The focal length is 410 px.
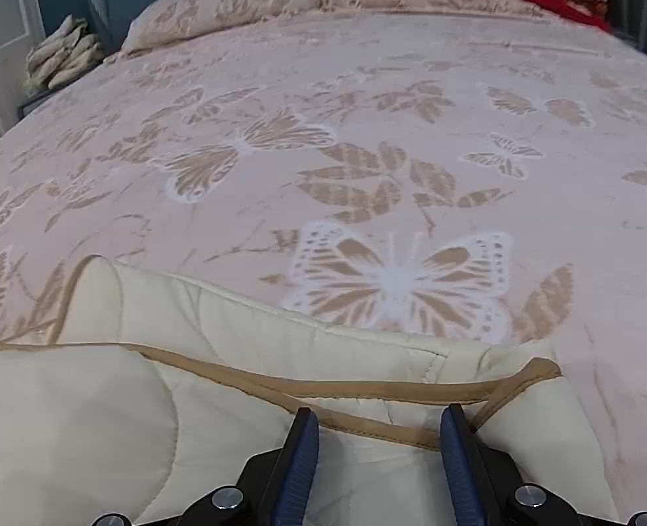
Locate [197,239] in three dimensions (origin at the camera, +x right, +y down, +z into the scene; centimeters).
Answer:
(-7.4, -1.5, 23.3)

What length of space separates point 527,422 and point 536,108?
35.6 centimetres

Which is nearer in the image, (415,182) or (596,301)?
(596,301)

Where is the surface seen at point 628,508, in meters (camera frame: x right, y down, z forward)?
(0.098, 0.078, 0.087)

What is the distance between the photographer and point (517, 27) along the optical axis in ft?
2.742

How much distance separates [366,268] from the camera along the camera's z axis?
0.193m

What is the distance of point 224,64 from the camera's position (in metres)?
0.636

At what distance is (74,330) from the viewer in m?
0.165

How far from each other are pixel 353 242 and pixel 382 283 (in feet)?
0.111

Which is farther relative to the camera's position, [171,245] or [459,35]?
[459,35]

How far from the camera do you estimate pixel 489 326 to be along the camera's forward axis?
0.156m

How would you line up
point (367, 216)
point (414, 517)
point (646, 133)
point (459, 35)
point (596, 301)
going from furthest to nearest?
point (459, 35) → point (646, 133) → point (367, 216) → point (596, 301) → point (414, 517)

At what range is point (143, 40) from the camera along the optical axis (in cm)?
106.4

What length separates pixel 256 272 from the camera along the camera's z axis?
0.665ft

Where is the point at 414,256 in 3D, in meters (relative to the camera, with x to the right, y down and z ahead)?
(0.044, -0.004, 0.195)

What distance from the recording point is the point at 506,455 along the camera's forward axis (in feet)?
0.264

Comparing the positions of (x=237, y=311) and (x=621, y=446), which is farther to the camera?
(x=237, y=311)

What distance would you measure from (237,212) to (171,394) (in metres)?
0.130

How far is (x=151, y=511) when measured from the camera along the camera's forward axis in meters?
0.109

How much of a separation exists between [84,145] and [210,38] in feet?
2.374

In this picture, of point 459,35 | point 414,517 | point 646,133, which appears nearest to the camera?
point 414,517

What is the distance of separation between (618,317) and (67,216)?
389 mm

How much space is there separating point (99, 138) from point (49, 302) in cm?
31.8
